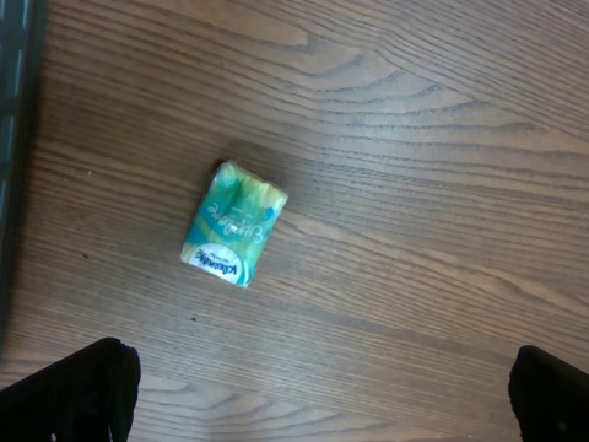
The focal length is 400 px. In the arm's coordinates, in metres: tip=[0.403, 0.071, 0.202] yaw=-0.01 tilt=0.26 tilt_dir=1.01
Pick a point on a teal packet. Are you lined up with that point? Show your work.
Teal packet: pixel (242, 204)
Spot straight below the gripper: (281, 210)
Gap right in the picture: about -0.025 m
Gap up in the picture: about 0.005 m
Picture right, in the arm's axes = (cos(yaw), sin(yaw)) = (cos(-0.01), sin(-0.01)) = (1.000, -0.010)
Picture up, in the arm's axes = (-sin(yaw), cos(yaw)) = (0.010, 1.000)
Move = gap right * picture right + gap up * picture up = -0.025 * (1.000, -0.010) + 0.005 * (0.010, 1.000) = (-0.025, 0.005) m
Target = tip + move = (0.403, 0.071) + (-0.025, 0.005) = (0.378, 0.076) m
Distance to move = sqrt((-0.025)^2 + 0.005^2) = 0.025 m
Lined up (within 0.02 m)? 0.025 >= 0.02, so no
